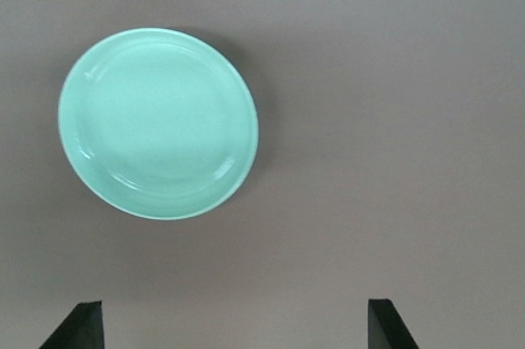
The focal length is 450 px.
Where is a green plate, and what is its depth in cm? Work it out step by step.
Position in the image: (158, 116)
Opposite edges: (59, 123), (257, 123)
Apparent span = 257 - 59 = 198 px
True span: about 19.9 cm
Depth = focal length * true span / apparent span = 450 * 19.9 / 198 = 45.2 cm
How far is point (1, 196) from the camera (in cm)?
50.1
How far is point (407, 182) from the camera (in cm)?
48.6
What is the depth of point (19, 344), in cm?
56.6
